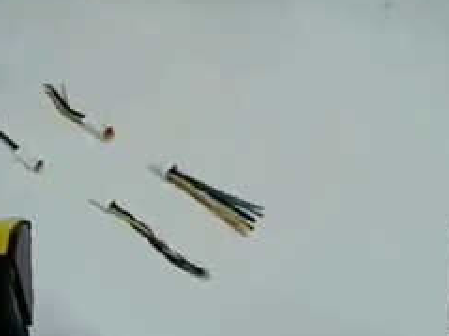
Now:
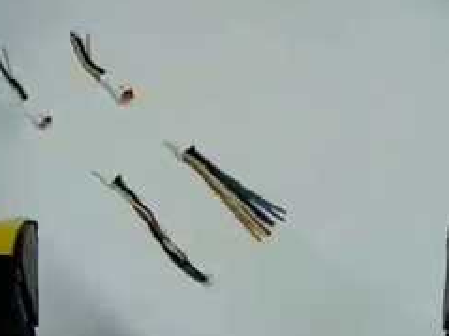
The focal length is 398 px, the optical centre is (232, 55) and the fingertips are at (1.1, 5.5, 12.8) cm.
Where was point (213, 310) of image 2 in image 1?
[211, 301]
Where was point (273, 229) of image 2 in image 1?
[255, 225]
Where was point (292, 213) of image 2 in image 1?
[269, 208]
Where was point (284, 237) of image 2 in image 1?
[266, 230]
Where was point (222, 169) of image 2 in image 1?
[202, 182]
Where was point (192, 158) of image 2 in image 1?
[174, 176]
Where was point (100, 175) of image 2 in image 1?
[97, 202]
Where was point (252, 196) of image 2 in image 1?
[233, 199]
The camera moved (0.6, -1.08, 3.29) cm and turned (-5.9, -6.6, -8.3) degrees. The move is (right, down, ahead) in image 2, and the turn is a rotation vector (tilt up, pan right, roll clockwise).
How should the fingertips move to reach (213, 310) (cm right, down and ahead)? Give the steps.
Same point in image 1: (211, 301)
Lens distortion: large, but it has little effect on this depth
Corrected for the turn = (211, 301) rotated by (5.9, 6.6, 8.3) degrees = (226, 245)
Parallax in y = 245 − 310 = -65 px
Pixels from centre = 245 − 55 = 190 px
Depth = (focal length × move down − pixels from centre × move ahead) / parallax = (398 × (-1.08) − 190 × 3.29) / (-65) = (-429.84 − 625.1) / (-65) = -1054.94 / (-65) = 16.2 cm
Right of the camera ≈ -0.9 cm
Down from the camera ≈ 12.2 cm
Offset = (right, down, depth) − fingertips = (-0.9, 12.2, 16.2) − (1.1, 5.5, 12.8) = (-2.0, 6.7, 3.4) cm
Between the fingers? no
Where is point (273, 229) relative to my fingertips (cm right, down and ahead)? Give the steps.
Same point in image 1: (255, 225)
Lens distortion: large, but it has little effect on this depth
Corrected for the turn = (255, 225) rotated by (5.9, 6.6, 8.3) degrees = (278, 185)
Parallax in y = 185 − 229 = -44 px
Pixels from centre = 185 − 55 = 130 px
Depth = (focal length × move down − pixels from centre × move ahead) / parallax = (398 × (-1.08) − 130 × 3.29) / (-44) = (-429.84 − 427.7) / (-44) = -857.54 / (-44) = 19.5 cm
Right of the camera ≈ 2.1 cm
Down from the camera ≈ 9.2 cm
Offset = (right, down, depth) − fingertips = (2.1, 9.2, 19.5) − (1.1, 5.5, 12.8) = (1.0, 3.7, 6.7) cm
Between the fingers? no
